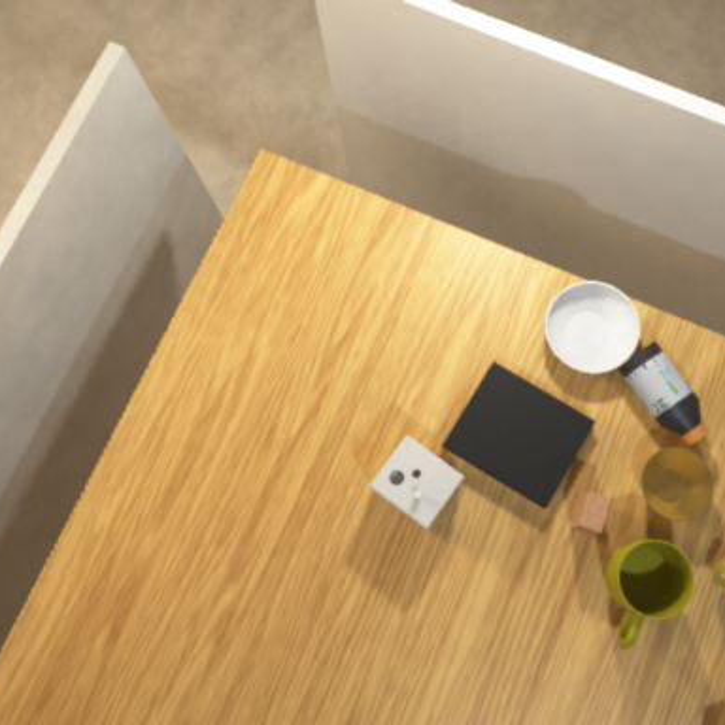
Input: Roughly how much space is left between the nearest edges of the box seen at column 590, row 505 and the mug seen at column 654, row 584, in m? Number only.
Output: 0.03
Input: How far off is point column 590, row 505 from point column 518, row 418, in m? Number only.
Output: 0.13
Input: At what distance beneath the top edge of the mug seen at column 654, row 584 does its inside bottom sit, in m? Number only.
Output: 0.08
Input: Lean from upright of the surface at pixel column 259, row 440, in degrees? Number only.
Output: 90
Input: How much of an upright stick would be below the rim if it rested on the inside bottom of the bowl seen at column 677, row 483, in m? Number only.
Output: 0.03
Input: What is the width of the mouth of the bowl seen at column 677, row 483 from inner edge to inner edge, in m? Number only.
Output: 0.08
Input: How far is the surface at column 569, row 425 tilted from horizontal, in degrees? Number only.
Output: 0
